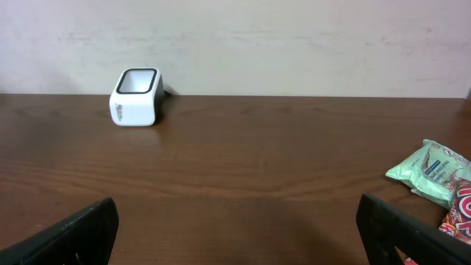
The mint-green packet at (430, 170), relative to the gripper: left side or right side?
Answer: Right, no doubt.
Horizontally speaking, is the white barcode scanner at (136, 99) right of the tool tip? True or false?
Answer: false
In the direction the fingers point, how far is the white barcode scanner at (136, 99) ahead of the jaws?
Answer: 0.37 metres forward.
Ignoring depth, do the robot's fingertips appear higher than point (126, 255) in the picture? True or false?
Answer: True.
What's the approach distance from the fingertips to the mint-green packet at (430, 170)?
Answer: Roughly 0.21 metres ahead of the tips.
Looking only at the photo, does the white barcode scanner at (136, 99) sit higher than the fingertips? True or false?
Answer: True.
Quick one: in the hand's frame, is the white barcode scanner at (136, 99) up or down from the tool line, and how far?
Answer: Move the gripper 0.06 metres down.
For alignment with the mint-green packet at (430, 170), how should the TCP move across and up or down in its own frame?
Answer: It's 0.27 metres right and 0.12 metres down.
